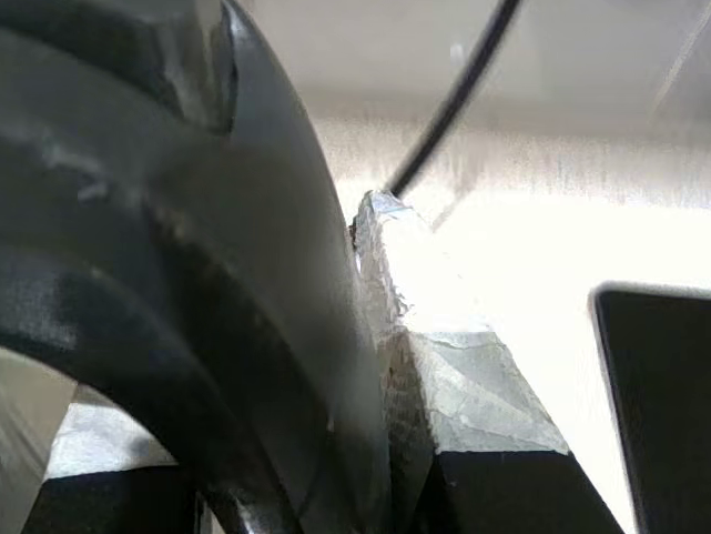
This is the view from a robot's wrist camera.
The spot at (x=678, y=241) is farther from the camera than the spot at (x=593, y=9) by 6.0 centimetres.
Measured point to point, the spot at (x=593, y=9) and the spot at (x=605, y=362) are 15.7 centimetres apart.
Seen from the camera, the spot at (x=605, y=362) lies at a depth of 35.1 centimetres.
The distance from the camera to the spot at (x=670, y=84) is 36.9 centimetres.
